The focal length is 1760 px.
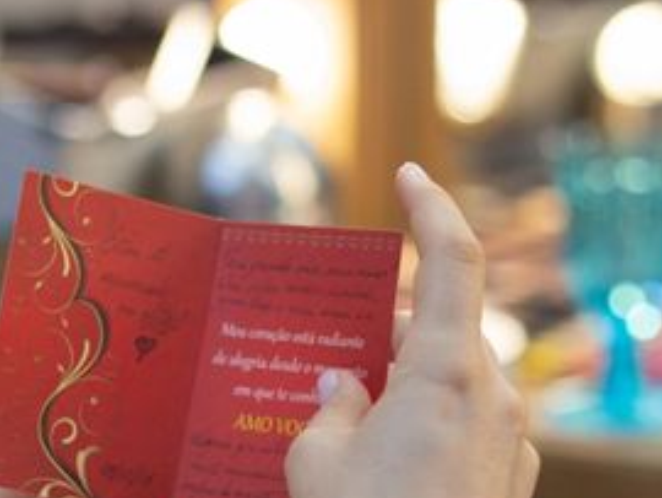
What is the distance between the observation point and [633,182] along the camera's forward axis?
1.56 m

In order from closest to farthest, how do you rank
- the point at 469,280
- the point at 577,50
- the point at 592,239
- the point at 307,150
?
1. the point at 469,280
2. the point at 592,239
3. the point at 307,150
4. the point at 577,50

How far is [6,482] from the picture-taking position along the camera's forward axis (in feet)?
2.67

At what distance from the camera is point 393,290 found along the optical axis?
79 cm

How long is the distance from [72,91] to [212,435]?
1.09 m

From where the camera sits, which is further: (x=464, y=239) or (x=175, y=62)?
(x=175, y=62)

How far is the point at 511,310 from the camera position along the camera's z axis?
1.84m

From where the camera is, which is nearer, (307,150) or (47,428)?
(47,428)

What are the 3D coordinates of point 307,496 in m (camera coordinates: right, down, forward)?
(-0.01, 0.10, 0.72)

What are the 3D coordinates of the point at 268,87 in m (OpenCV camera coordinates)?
(-0.07, -0.18, 1.98)

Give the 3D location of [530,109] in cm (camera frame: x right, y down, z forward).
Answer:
(28, -19, 248)

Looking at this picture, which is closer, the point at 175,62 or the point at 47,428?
the point at 47,428

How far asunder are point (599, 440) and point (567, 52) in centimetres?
111

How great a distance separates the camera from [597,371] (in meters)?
1.67

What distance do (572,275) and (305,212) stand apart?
0.35 meters

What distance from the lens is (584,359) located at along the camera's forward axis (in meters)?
1.70

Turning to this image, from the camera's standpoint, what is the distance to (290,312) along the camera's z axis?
795mm

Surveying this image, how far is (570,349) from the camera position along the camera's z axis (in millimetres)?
1732

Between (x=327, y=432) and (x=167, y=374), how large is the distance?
0.36 feet

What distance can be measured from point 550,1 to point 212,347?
2.10m

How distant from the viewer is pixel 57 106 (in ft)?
5.87

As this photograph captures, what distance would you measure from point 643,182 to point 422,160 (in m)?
0.57

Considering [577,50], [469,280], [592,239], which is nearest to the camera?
[469,280]
